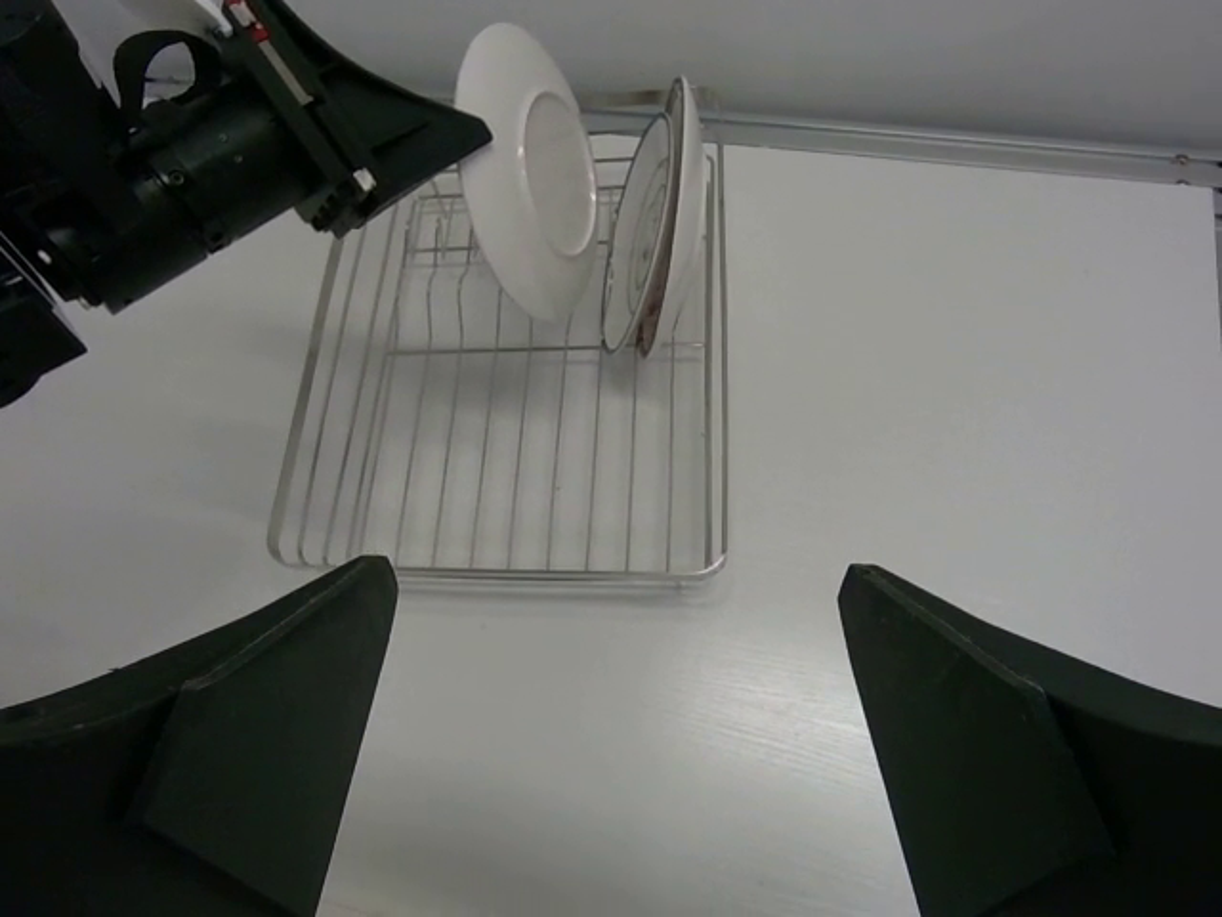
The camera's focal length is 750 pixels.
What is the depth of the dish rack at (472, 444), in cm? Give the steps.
True size ≈ 37.6 cm
Opposite edges: (306, 357), (726, 360)
Size in the image = sqrt((726 - 306)^2 + (360 - 357)^2) = 420 px
Distance = focal length * true size / size in the image = 750 * 37.6 / 420 = 67.1 cm
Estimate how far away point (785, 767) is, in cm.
51.0
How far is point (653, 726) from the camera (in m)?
0.53
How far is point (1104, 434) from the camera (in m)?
0.57
